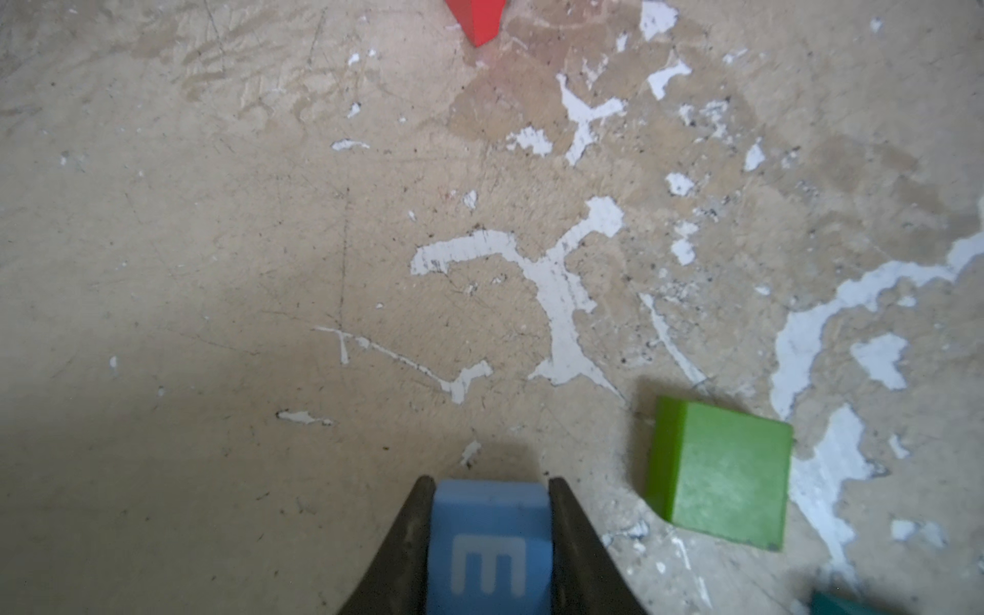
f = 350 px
### To push the green cube @ (719, 457) away from the blue block @ (490, 554), should I put my hand on the left or right side of the green cube @ (719, 457), as seen from the camera?
left

### The arm nudges the blue block @ (490, 554) directly toward the green cube @ (719, 457). In which image direction does the blue block @ (490, 554) move, left or right?
right

### If y counts upward from the bottom of the image, does min(y of the green cube @ (719, 457), y of the blue block @ (490, 554)) equal the y of the green cube @ (719, 457)?
no

